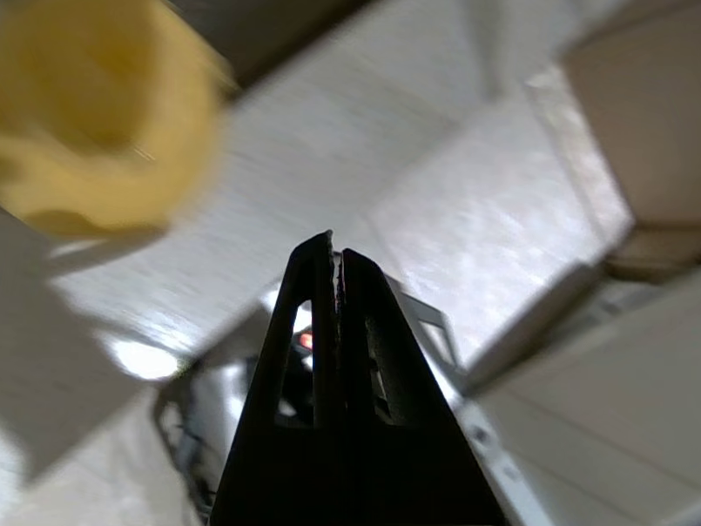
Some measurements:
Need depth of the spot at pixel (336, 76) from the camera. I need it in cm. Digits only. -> 36.3
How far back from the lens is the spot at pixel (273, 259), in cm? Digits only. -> 35.0
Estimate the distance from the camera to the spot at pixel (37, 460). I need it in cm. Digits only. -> 28.7
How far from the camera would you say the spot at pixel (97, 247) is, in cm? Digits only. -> 29.7
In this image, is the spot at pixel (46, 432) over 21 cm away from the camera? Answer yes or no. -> Yes
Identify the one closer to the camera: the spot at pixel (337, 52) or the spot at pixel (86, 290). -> spot at pixel (86, 290)
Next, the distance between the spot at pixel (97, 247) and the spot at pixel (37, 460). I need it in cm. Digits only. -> 12.1
